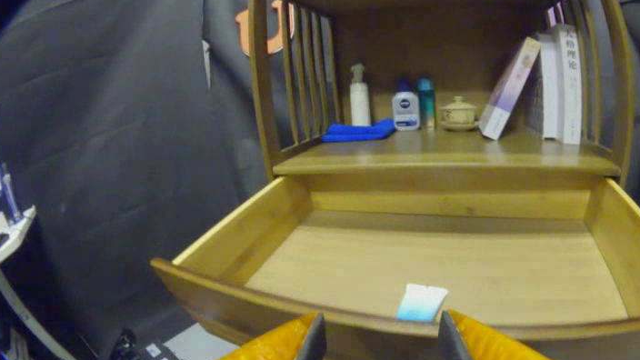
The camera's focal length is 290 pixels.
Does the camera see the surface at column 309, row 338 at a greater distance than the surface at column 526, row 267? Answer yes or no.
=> no
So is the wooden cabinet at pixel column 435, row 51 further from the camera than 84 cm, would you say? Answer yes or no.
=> no
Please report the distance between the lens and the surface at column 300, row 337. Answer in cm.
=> approx. 11.4 cm
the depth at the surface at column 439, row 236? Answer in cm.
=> approx. 39.4 cm
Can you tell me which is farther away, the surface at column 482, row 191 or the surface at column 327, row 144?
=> the surface at column 327, row 144
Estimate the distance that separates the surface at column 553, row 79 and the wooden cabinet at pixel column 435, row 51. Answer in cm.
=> approx. 29.8 cm
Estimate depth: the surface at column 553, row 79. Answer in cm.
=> approx. 37.8 cm
